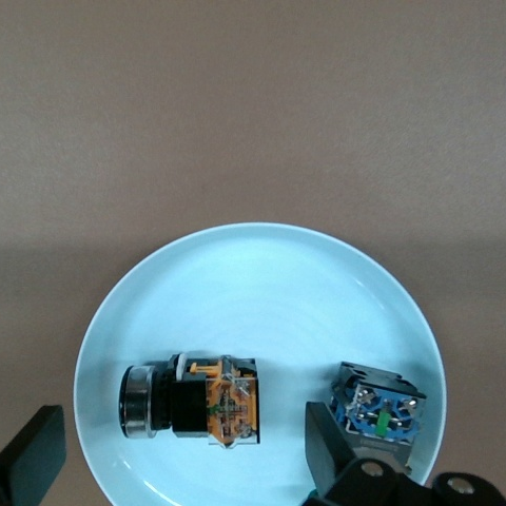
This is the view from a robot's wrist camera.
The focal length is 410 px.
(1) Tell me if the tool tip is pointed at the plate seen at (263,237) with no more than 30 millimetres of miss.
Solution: No.
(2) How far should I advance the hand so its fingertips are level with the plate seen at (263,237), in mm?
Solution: Roughly 40 millimetres.
